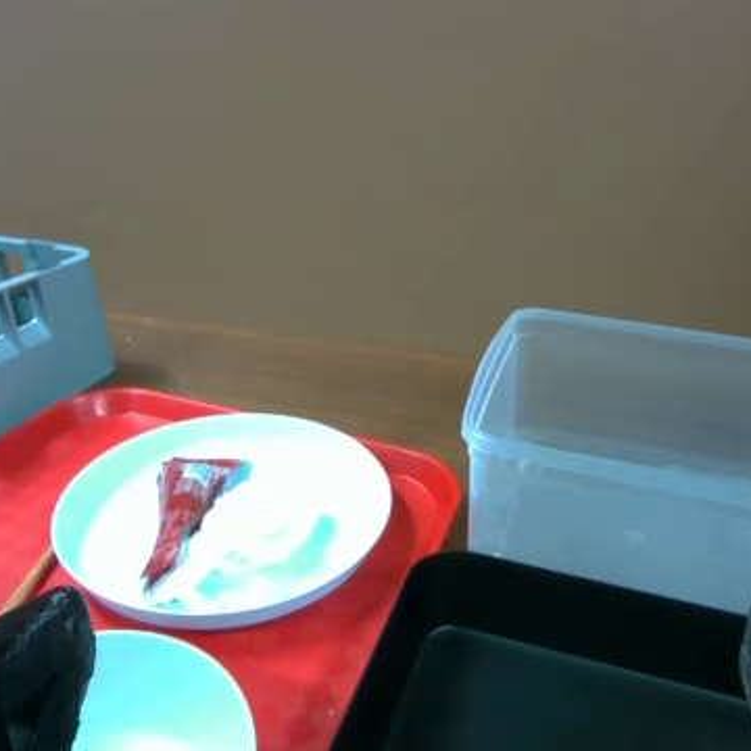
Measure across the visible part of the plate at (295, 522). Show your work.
True span ≈ 17.9 cm
Opposite edges: (52, 540), (390, 503)
Span in the image = sqrt((390 - 52)^2 + (540 - 503)^2) = 340 px
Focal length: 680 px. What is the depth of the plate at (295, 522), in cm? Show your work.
Distance from the camera = focal length * true span / span in the image = 680 * 17.9 / 340 = 35.8 cm
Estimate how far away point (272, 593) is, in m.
0.340
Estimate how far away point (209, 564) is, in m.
0.360
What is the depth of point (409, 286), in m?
0.617
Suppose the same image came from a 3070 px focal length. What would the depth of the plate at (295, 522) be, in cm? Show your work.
Distance from the camera = focal length * true span / span in the image = 3070 * 17.9 / 340 = 161.6 cm
